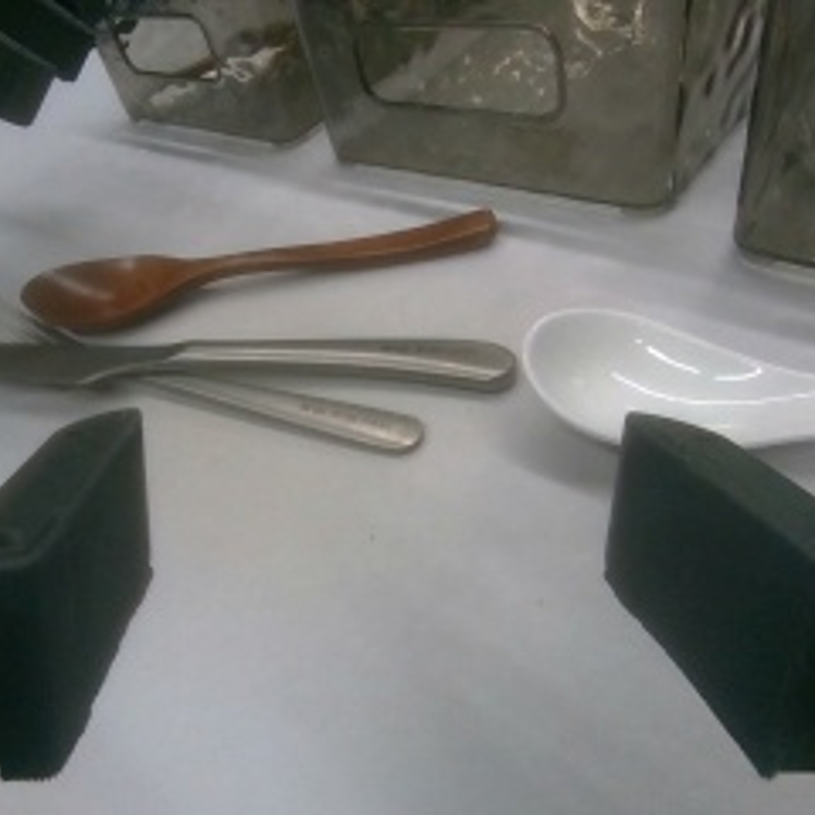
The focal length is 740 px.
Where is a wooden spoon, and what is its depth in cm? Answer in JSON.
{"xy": [117, 290], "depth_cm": 27.6}
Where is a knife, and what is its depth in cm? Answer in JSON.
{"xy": [219, 358], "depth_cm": 24.2}
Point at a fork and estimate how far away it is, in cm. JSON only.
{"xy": [273, 409], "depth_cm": 22.7}
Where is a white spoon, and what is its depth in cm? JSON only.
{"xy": [694, 382], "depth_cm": 18.4}
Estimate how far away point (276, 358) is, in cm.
23.7
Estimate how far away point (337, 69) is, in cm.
29.1
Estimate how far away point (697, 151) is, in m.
0.243
